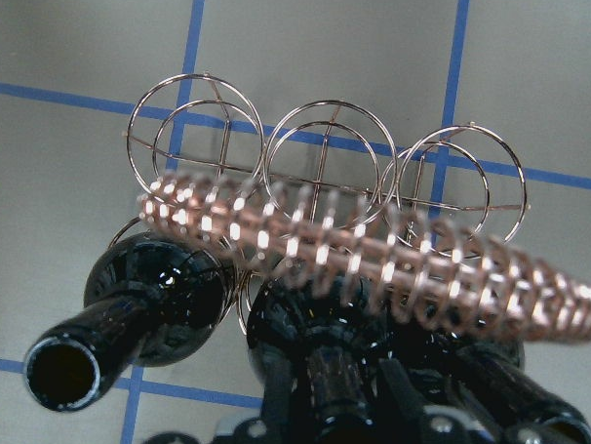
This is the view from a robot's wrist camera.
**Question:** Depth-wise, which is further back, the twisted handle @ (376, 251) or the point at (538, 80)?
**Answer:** point at (538, 80)

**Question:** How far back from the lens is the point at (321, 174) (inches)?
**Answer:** 15.6

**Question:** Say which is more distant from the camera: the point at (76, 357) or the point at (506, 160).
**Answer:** point at (506, 160)

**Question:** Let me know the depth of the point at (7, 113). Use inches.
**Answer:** 15.6

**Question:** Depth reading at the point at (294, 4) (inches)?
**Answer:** 15.8

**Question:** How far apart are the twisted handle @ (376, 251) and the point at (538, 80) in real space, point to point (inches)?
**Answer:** 15.7

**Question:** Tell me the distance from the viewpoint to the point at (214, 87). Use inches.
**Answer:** 15.2

